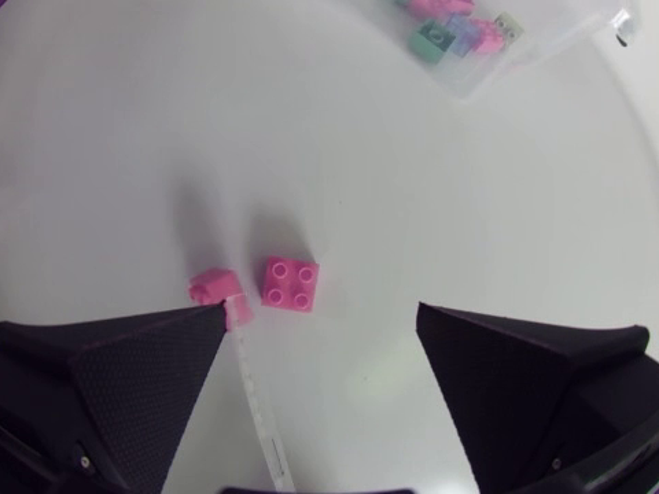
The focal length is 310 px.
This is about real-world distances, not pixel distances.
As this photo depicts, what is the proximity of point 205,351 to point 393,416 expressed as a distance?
6.96 inches

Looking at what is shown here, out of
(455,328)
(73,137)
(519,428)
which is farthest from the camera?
(73,137)

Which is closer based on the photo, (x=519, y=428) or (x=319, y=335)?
(x=519, y=428)

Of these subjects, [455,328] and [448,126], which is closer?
[455,328]

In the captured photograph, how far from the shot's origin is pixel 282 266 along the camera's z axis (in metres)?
0.188

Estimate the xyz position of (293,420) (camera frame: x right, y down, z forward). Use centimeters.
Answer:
(-2.6, 12.7, 20.2)

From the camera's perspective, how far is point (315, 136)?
0.214m

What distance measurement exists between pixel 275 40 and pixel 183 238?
0.173 m

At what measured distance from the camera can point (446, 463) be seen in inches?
8.67

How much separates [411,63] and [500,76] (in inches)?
3.32

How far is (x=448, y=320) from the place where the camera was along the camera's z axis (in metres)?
0.095

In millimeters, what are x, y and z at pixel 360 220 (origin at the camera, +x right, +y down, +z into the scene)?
(22, -19, 216)

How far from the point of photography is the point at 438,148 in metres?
0.229

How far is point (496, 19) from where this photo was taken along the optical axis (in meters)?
0.135

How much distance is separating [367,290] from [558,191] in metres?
0.225

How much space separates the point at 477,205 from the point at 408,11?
0.544 ft

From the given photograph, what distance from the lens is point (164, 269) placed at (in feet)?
0.634

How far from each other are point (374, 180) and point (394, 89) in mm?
82

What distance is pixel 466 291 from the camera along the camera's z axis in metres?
0.228

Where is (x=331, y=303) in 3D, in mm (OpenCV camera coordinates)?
(1, 39, 211)

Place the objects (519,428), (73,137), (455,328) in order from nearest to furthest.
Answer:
(519,428) < (455,328) < (73,137)

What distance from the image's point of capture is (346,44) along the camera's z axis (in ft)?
0.728

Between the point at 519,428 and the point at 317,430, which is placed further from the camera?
the point at 317,430
